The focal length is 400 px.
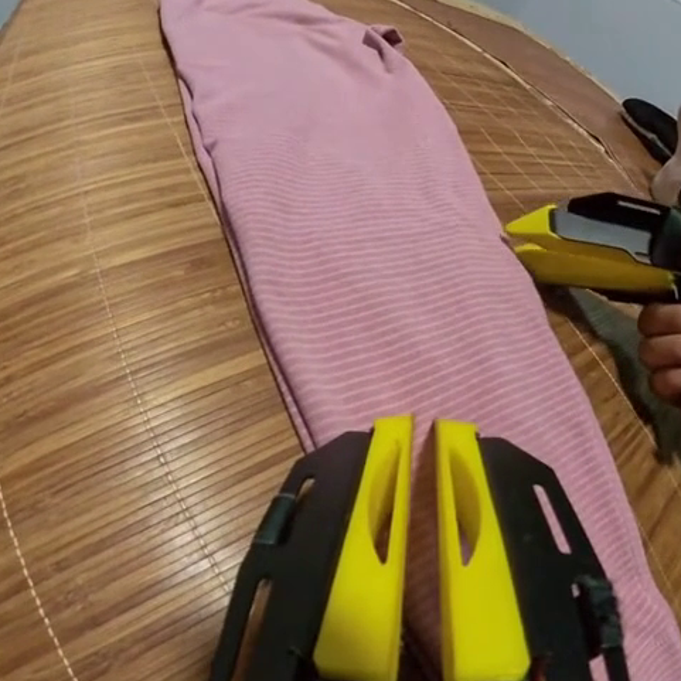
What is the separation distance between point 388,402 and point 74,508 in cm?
18.2

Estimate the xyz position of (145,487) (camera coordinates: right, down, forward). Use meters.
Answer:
(-0.102, 0.068, 0.184)

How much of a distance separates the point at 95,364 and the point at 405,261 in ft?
0.71

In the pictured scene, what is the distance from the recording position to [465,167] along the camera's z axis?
1.306ft

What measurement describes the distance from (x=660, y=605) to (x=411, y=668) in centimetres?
21.2

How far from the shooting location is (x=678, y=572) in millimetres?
220

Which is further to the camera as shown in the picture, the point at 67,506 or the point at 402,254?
the point at 402,254

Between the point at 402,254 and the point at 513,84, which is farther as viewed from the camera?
the point at 513,84

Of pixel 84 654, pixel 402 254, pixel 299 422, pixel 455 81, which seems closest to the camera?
pixel 84 654

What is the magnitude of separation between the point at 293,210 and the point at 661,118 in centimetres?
139.6

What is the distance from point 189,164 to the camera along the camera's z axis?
0.33 metres

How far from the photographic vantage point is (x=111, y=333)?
227 millimetres

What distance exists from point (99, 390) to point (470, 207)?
0.33m

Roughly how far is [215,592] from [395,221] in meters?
0.29

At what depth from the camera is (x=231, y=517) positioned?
0.19 meters

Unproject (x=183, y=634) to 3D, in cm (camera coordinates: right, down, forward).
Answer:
(-8.1, 13.0, 14.8)

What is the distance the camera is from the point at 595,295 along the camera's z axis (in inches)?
15.14

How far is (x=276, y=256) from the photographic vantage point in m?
0.28

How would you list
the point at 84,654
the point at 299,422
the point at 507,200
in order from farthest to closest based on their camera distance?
the point at 507,200 → the point at 299,422 → the point at 84,654

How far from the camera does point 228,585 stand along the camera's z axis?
0.544ft

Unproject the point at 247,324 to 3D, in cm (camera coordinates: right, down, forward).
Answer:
(-5.9, -1.1, 25.4)

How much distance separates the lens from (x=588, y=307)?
0.37 meters

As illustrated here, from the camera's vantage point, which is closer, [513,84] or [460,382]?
[460,382]
